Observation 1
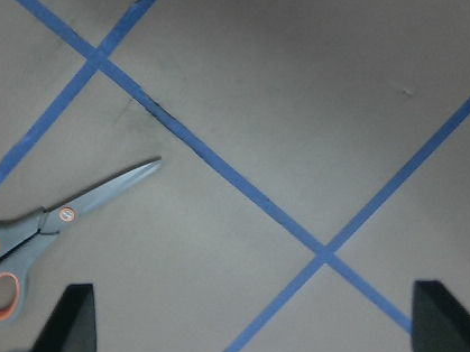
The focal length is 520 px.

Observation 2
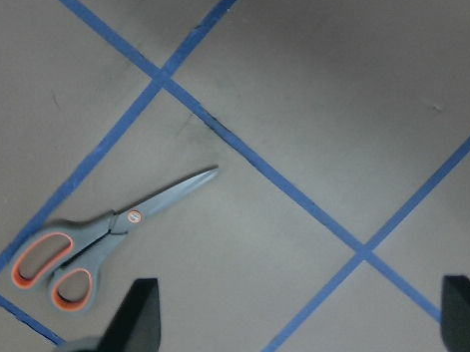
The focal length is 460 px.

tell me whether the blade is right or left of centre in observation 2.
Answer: Left.
